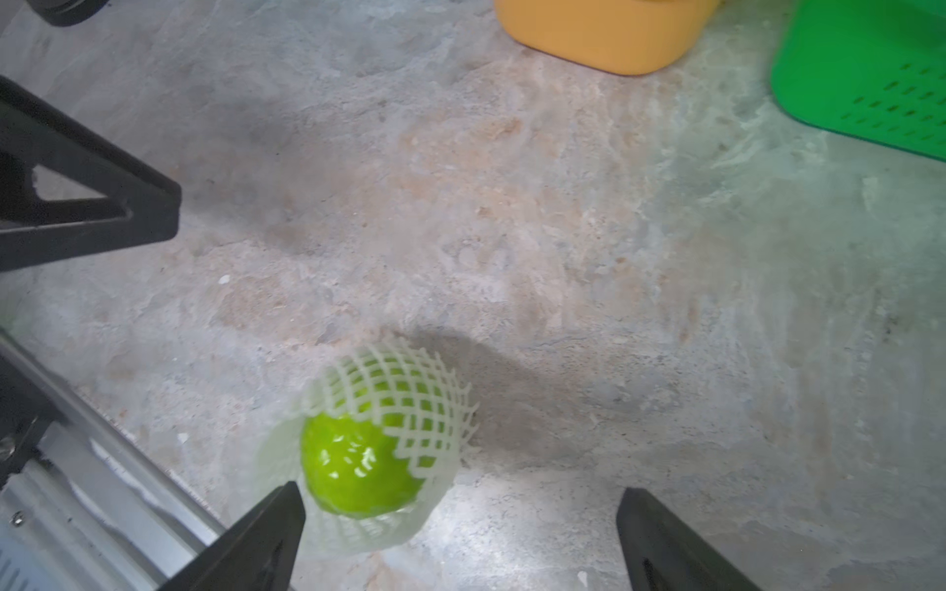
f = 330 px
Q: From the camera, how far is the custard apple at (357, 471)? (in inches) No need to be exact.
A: 5 in.
